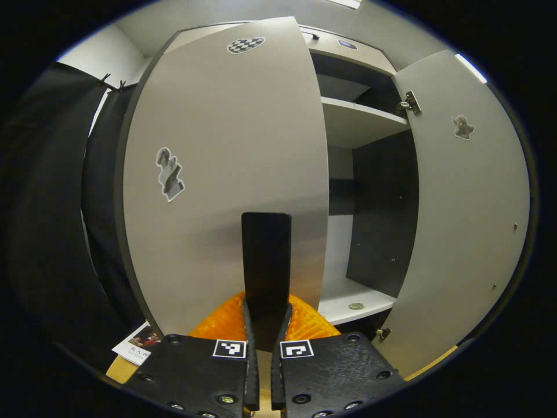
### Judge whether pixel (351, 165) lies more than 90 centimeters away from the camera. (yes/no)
no

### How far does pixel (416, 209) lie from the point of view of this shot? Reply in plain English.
About 27.9 centimeters.

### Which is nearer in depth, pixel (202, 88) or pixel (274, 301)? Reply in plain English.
Pretty sure it's pixel (274, 301).

